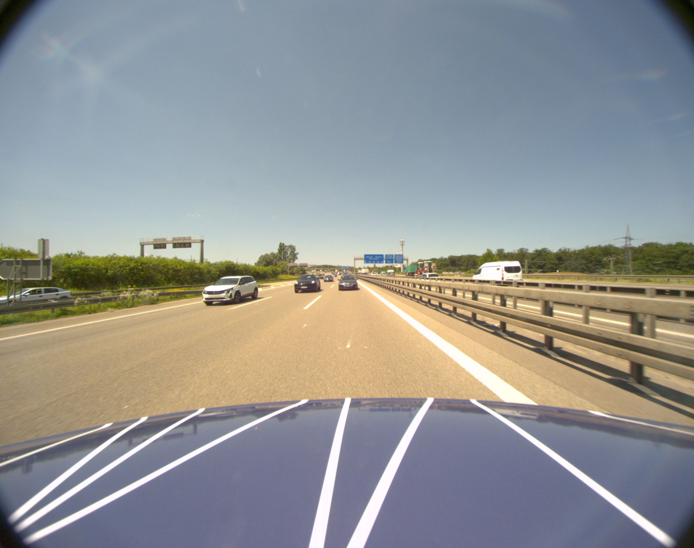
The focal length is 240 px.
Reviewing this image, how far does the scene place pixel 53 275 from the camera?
36.6 feet

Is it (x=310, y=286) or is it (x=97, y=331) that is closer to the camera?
(x=97, y=331)

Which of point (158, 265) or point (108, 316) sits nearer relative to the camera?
point (108, 316)

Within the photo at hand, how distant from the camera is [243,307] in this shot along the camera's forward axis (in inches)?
516

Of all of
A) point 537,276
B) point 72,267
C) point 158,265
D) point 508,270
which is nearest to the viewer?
point 537,276

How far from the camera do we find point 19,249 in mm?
23154

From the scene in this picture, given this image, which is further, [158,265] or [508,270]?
[158,265]

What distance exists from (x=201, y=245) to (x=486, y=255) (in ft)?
212

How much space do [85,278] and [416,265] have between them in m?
56.0

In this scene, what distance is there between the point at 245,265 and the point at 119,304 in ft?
146

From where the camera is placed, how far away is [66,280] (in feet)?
88.2

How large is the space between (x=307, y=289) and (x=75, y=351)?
610 inches

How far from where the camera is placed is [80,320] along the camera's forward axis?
1054 centimetres

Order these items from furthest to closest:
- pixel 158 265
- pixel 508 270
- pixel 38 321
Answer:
pixel 158 265
pixel 508 270
pixel 38 321

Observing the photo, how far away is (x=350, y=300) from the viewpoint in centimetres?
1498

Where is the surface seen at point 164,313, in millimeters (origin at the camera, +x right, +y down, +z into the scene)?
(-8954, 1802, 11866)

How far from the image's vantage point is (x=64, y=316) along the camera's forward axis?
10922 mm

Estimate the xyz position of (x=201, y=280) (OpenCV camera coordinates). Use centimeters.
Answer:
(-2645, 68, 4393)

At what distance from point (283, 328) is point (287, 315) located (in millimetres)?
2533

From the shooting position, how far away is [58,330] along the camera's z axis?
27.9 feet

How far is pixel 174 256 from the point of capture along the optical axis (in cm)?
3991

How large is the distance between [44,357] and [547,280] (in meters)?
24.7

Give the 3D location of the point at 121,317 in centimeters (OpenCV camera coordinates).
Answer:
(-1027, 185, 1103)
